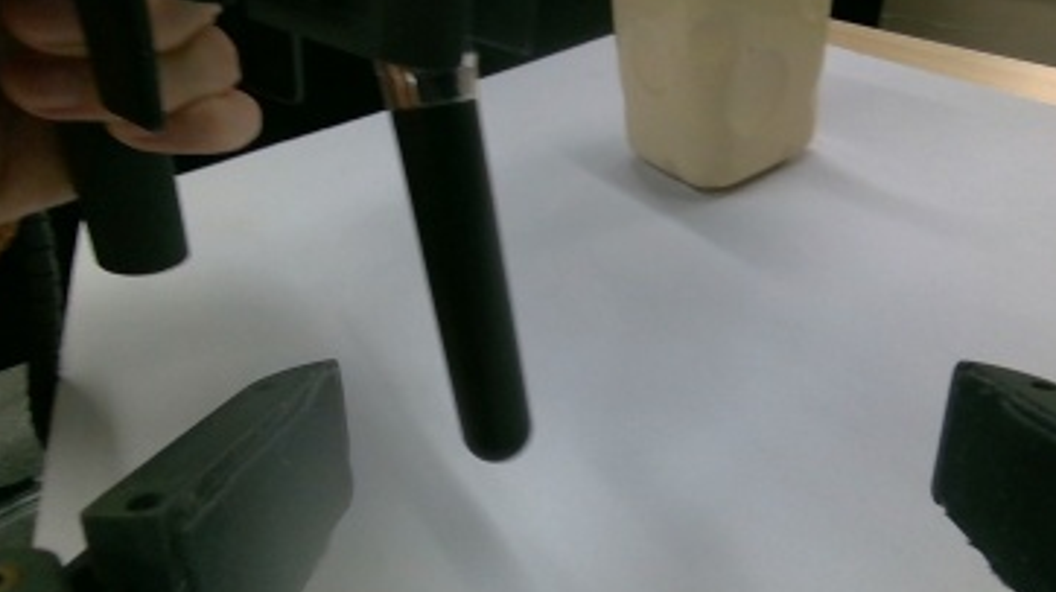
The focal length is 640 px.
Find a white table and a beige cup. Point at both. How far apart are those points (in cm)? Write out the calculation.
White table: pixel (783, 357), depth ~ 23.0 cm
Beige cup: pixel (719, 83), depth ~ 27.9 cm
Difference across the image ~ 12.1 cm
Depth difference = 27.9 - 23.0 = 4.9 cm
Total distance = sqrt(difference across the image**2 + depth difference**2) = sqrt(12.1**2 + 4.9**2) = 13.1 cm
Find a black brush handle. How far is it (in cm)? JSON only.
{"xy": [471, 307], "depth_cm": 13.0}
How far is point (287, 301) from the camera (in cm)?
30.4
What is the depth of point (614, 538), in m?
0.186
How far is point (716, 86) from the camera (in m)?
0.279
